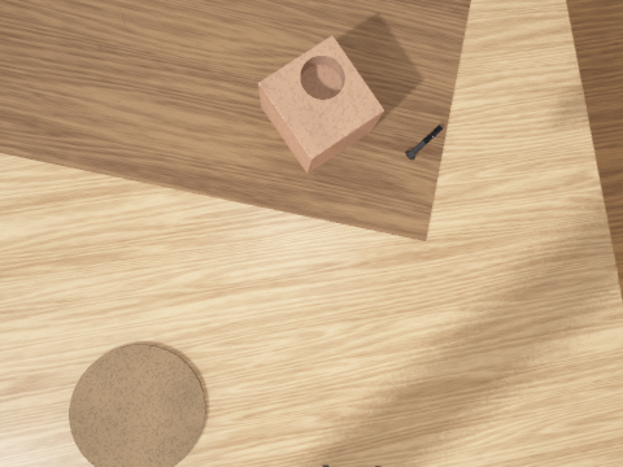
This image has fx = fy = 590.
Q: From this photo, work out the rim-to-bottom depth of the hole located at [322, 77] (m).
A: 0.02
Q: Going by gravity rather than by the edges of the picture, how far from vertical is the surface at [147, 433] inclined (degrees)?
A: 90
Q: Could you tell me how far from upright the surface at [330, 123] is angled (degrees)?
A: 90
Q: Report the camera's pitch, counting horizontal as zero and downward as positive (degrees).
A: 85
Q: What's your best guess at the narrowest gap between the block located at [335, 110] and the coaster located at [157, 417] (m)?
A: 0.17
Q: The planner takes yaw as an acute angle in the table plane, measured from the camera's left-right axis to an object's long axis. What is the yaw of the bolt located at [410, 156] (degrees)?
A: 43
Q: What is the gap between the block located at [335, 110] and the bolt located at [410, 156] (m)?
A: 0.03
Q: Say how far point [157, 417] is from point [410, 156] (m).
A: 0.27
